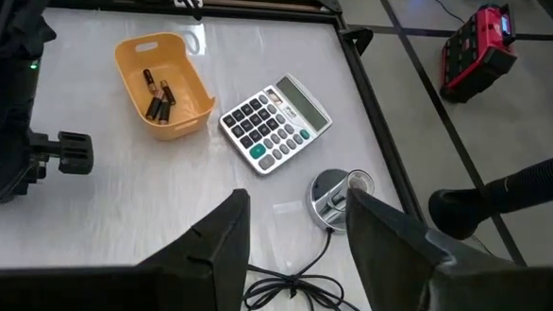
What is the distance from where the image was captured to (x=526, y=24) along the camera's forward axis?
2765 mm

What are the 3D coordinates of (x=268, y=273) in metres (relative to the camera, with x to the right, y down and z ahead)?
(-0.011, 0.154, 0.403)

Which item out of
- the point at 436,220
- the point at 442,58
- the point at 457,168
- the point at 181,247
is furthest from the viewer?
the point at 442,58

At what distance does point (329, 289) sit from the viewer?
42.1cm

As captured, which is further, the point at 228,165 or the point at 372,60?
the point at 372,60

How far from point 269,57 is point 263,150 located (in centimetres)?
20.9

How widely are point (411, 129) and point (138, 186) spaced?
1718 millimetres

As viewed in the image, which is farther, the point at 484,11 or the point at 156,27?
the point at 484,11

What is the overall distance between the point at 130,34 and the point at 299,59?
30.3 cm

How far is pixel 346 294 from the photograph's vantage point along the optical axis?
1.392 ft

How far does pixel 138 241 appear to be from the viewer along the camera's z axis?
1.264 ft

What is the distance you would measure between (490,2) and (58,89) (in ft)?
11.37

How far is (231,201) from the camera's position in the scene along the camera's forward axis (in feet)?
0.31

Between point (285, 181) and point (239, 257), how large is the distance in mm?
394

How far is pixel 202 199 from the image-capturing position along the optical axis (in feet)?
1.41

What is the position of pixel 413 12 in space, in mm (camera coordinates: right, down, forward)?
(1051, -1091, 2369)

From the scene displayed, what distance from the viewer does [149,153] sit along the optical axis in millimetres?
439

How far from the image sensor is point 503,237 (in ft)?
5.34

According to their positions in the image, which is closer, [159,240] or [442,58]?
[159,240]

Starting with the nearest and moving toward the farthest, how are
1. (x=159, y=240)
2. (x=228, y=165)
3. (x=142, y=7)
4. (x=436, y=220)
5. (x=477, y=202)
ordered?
(x=159, y=240) → (x=228, y=165) → (x=142, y=7) → (x=477, y=202) → (x=436, y=220)

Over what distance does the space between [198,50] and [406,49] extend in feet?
6.48

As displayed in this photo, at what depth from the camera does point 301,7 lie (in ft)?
2.14

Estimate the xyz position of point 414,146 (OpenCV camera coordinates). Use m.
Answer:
(0.780, -0.048, 1.754)
